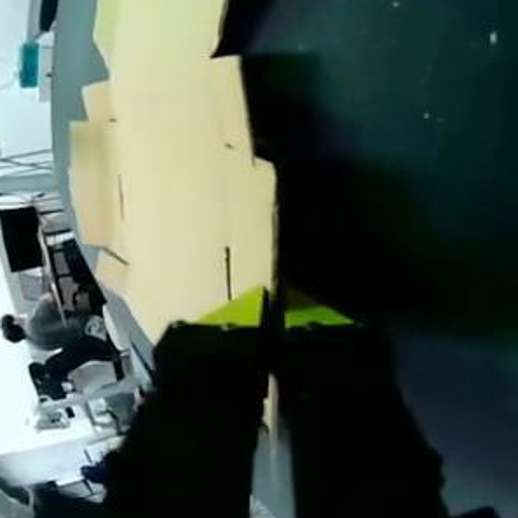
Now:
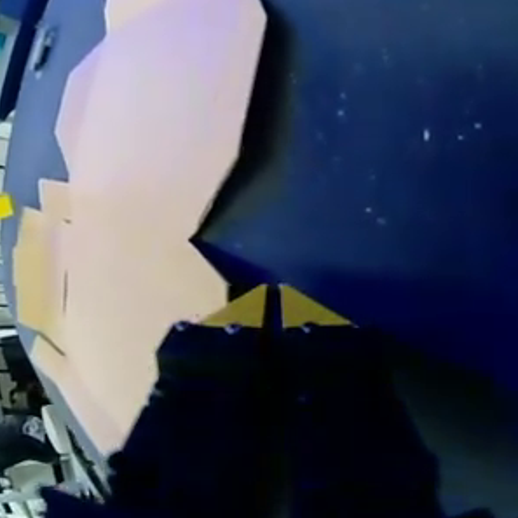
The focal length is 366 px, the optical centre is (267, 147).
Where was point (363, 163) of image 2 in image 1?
[418, 62]
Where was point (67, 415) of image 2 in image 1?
[127, 319]
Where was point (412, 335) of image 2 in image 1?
[461, 263]
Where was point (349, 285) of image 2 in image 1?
[399, 199]
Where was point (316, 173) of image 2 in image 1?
[366, 71]
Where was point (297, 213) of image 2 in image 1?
[345, 115]
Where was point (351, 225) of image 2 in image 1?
[403, 133]
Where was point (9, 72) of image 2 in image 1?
out of view
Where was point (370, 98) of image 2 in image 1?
out of view
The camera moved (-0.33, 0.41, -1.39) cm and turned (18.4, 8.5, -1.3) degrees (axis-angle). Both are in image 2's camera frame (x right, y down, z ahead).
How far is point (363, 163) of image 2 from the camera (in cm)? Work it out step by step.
In image 1: (418, 62)
Lens distortion: too large to triangulate
Depth by eye ≈ 12.0 cm
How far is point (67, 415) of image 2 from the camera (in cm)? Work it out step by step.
In image 1: (127, 319)
Lens distortion: too large to triangulate
Depth by eye ≈ 28.0 cm
